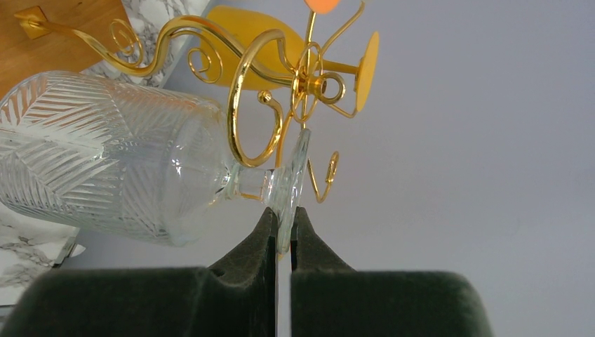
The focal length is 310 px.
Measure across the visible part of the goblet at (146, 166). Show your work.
Real span: about 6.5 cm
Edge pixels: (133, 238), (161, 90)
Span in pixels = sqrt((161 - 133)^2 + (238 - 90)^2) = 151 px
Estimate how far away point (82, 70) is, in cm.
35.7
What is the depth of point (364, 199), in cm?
41.1
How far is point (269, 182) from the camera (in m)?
0.14
